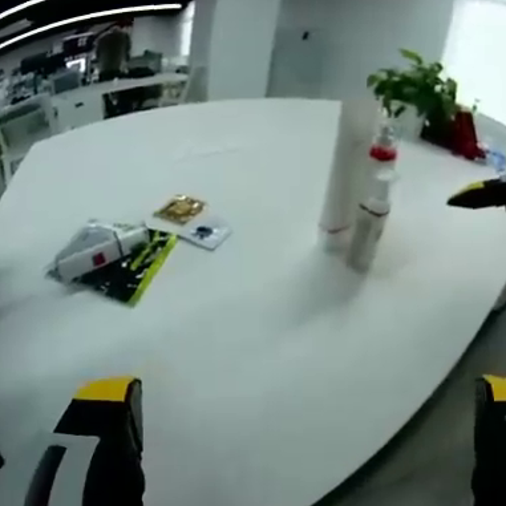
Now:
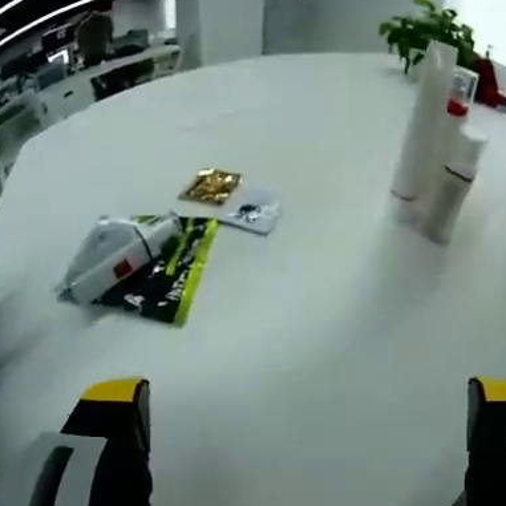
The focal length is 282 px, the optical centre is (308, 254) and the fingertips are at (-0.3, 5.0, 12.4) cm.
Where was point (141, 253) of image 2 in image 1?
[114, 250]
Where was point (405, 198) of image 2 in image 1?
[330, 230]
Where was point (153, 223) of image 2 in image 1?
[127, 230]
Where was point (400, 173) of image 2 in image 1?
[325, 208]
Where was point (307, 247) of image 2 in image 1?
[242, 263]
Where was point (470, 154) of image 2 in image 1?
[382, 192]
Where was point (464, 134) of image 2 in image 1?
[376, 175]
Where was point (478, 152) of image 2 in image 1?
[388, 189]
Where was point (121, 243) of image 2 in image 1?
[101, 240]
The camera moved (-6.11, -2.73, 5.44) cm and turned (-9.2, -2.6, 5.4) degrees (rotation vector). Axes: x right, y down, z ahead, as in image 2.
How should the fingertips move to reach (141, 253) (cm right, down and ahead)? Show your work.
In image 1: (114, 250)
Lens distortion: too large to triangulate
Depth by eye ≈ 21.7 cm
Right of the camera ≈ -14.8 cm
Down from the camera ≈ -0.1 cm
From the fingertips = (right, down, depth) - fingertips = (-14.8, -0.1, 21.7) - (-0.3, 5.0, 12.4) = (-14.5, -5.1, 9.3) cm
Between the fingers? no
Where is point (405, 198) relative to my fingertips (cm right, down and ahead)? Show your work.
In image 1: (330, 230)
Lens distortion: too large to triangulate
Depth by eye ≈ 26.8 cm
Right of the camera ≈ 9.7 cm
Down from the camera ≈ -5.6 cm
From the fingertips = (right, down, depth) - fingertips = (9.7, -5.6, 26.8) - (-0.3, 5.0, 12.4) = (10.0, -10.6, 14.4) cm
Between the fingers? no
